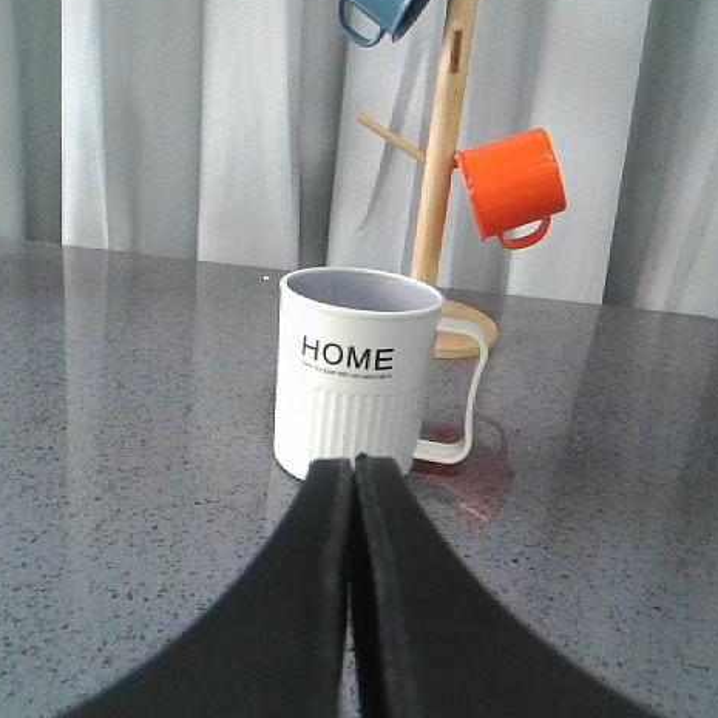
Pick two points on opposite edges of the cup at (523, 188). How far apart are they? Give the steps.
Actual size ≈ 6.8 cm
Edge pixels: (472, 205), (560, 177)
Apparent size = √((560 − 472)² + (205 − 177)²) = 92 px
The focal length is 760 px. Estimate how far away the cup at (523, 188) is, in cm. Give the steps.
Depth = focal length × actual size ÷ apparent size = 760 × 6.8 ÷ 92 = 56.2 cm
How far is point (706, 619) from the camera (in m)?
0.32
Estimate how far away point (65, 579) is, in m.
0.30
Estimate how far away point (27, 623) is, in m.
0.28
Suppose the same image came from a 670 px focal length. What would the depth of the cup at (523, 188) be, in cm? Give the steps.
Depth = focal length × actual size ÷ apparent size = 670 × 6.8 ÷ 92 = 49.5 cm
